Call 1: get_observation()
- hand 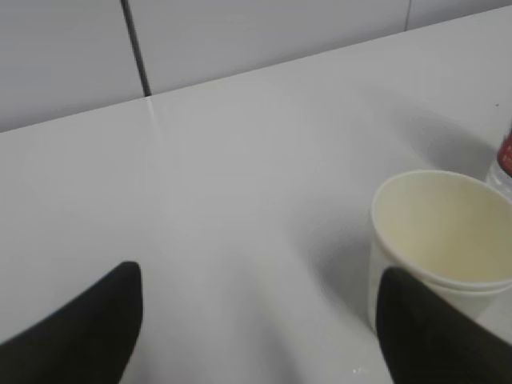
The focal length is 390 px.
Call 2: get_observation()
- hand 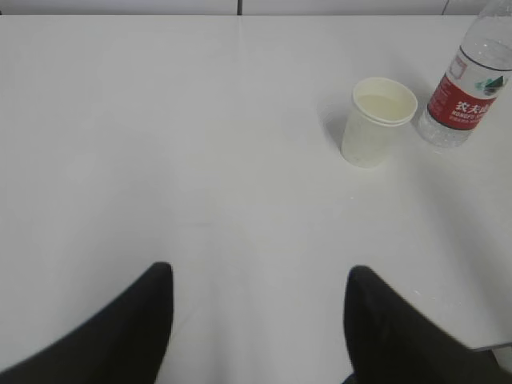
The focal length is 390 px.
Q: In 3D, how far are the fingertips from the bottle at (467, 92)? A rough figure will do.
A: 40 cm
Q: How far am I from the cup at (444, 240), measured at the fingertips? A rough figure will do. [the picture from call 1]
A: 13 cm
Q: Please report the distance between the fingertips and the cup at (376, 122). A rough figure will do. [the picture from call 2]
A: 32 cm
